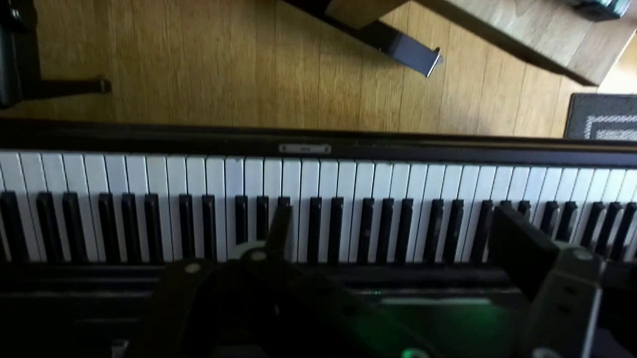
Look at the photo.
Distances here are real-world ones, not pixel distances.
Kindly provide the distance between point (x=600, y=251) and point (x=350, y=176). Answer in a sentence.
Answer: It comes to 39.6 centimeters.
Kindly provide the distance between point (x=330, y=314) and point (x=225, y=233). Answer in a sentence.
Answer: It comes to 41.9 centimeters.
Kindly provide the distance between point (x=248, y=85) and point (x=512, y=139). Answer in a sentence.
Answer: It comes to 82.8 centimeters.
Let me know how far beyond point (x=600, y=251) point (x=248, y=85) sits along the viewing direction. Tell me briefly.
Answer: 60.6 centimeters more distance.
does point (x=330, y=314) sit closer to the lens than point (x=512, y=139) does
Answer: yes
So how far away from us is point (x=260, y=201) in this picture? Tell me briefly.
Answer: Maybe 46.5 centimeters.
